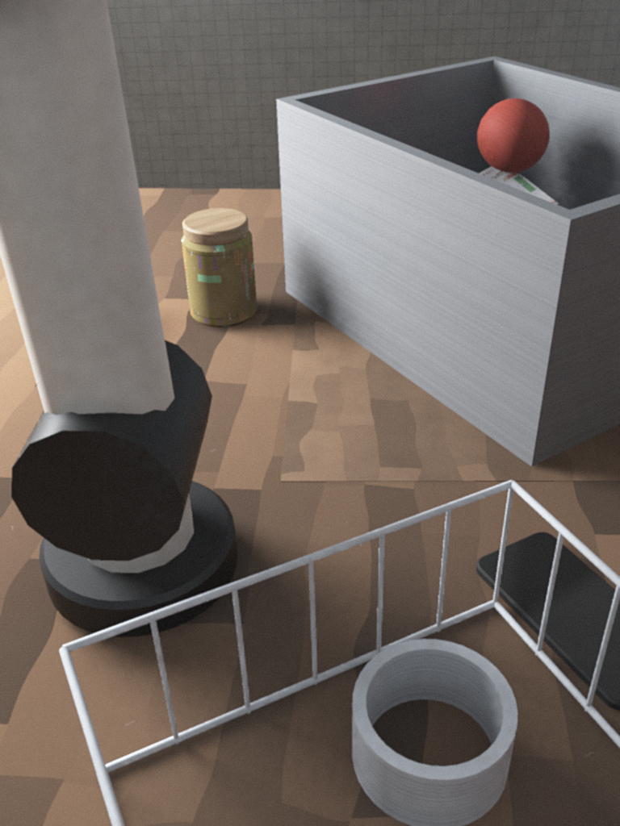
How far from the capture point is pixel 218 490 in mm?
698

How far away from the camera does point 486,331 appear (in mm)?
703

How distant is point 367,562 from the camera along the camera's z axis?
626mm

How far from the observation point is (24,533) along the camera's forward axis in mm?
662

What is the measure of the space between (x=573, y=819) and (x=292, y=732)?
165 millimetres

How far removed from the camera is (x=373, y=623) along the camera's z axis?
57.8 centimetres

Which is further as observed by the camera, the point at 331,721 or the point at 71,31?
the point at 331,721

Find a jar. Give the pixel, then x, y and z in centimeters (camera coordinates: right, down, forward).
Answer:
(219, 267), at (-9.4, -15.2, 87.8)

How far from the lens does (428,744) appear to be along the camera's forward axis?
1.646 ft

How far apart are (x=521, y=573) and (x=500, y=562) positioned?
0.158 feet

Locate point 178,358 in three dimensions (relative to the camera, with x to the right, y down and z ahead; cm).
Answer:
(-9.0, -3.7, 57.5)

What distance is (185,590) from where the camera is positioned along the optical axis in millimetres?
565

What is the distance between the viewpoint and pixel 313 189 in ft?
2.829

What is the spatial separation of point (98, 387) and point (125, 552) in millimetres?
116

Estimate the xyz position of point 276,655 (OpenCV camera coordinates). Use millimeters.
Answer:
(-22, 161, 558)

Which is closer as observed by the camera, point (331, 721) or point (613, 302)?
point (331, 721)

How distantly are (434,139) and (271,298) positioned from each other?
0.268 m

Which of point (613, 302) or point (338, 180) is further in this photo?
point (338, 180)
